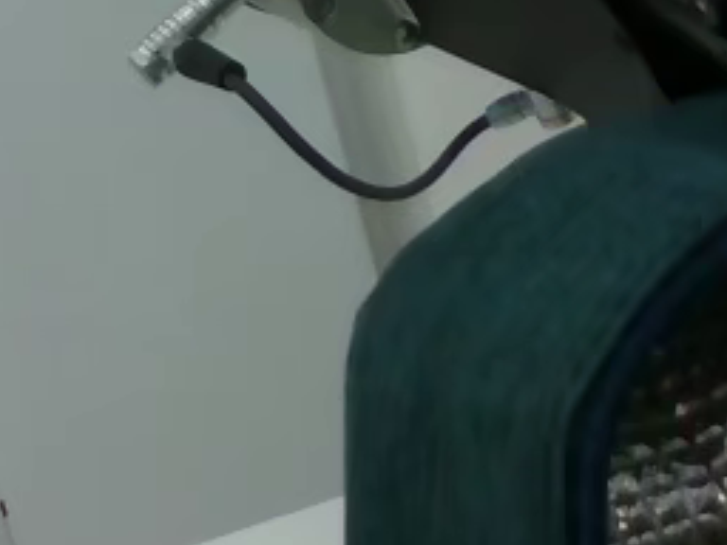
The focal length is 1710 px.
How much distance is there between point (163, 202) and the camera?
1.332m

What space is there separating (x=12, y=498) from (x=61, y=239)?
0.731 ft

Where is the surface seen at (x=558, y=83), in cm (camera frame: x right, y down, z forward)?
(3.9, -3.8, 35.4)

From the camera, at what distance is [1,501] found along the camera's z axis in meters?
1.395

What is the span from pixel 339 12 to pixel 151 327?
98.3cm

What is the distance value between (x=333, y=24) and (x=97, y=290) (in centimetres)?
97.7

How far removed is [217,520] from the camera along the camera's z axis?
1396 millimetres

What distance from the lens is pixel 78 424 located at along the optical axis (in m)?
1.370

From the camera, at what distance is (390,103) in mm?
1284

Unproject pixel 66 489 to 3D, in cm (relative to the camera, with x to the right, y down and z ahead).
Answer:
(-24.1, 17.8, 138.2)

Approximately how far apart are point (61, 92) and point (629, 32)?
1034 mm

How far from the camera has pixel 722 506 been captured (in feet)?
0.722

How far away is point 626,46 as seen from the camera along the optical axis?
32.3 cm

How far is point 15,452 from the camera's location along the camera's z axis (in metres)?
1.374

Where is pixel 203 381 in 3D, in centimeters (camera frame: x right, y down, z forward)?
(-12.8, 8.8, 136.8)

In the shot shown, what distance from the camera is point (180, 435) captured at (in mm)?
1376
